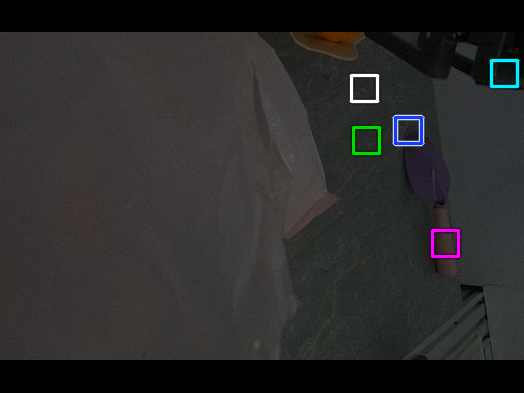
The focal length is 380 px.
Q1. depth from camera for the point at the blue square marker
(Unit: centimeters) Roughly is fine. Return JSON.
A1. {"answer_cm": 60}

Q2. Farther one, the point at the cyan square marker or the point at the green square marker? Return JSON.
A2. {"answer": "point at the green square marker"}

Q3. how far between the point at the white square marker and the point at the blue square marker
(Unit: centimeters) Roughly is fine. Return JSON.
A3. {"answer_cm": 11}

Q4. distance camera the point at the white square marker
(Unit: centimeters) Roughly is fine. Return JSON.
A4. {"answer_cm": 53}

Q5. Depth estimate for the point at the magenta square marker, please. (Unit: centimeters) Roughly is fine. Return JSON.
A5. {"answer_cm": 61}

